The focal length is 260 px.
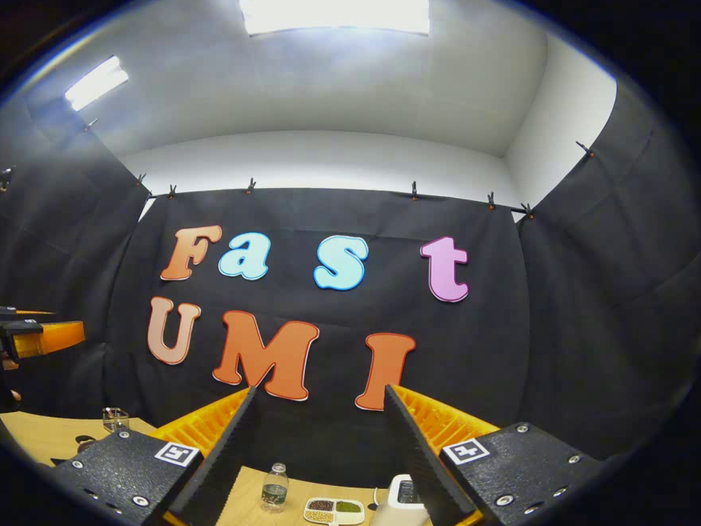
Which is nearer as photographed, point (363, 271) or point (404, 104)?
point (363, 271)

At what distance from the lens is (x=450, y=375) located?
0.670 m

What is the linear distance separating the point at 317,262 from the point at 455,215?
0.573 metres

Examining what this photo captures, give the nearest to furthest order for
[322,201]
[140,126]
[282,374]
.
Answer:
[282,374] → [322,201] → [140,126]

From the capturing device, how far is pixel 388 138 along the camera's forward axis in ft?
6.772

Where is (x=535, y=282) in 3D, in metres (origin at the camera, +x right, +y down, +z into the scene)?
(0.696, 0.067, 0.764)

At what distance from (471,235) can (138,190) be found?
165.7cm

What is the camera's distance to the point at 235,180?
177.6 cm

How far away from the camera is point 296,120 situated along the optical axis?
6.278 ft

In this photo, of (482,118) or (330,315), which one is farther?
(482,118)

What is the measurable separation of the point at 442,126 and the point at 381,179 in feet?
2.953

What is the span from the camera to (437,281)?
807 mm

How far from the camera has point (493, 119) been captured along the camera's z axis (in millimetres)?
1626

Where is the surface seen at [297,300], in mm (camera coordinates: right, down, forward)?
(-166, 134, 781)

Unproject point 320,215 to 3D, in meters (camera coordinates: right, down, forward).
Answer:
(-0.110, -0.203, 0.944)

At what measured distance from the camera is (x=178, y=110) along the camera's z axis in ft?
5.158

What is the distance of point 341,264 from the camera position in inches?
32.86

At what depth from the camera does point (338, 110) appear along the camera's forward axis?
5.968ft

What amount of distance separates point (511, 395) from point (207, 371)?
102.2cm

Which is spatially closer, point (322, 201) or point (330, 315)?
point (330, 315)

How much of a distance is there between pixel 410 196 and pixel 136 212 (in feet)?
4.343

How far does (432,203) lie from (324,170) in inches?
45.80

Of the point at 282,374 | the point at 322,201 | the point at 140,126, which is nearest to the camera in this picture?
the point at 282,374
